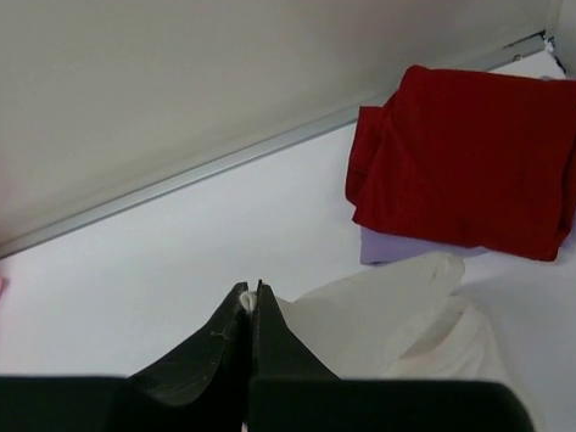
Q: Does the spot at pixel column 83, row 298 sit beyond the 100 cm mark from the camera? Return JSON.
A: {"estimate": false}
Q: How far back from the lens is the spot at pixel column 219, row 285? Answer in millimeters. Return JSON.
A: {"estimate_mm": 609}
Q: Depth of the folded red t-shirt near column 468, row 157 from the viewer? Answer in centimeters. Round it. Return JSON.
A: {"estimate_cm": 50}
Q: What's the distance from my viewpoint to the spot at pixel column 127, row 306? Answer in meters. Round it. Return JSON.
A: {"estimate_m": 0.64}
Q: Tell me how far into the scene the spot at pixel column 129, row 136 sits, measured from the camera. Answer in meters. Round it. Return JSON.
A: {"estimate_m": 0.63}
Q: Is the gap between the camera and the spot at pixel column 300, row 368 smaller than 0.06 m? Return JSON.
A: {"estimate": false}
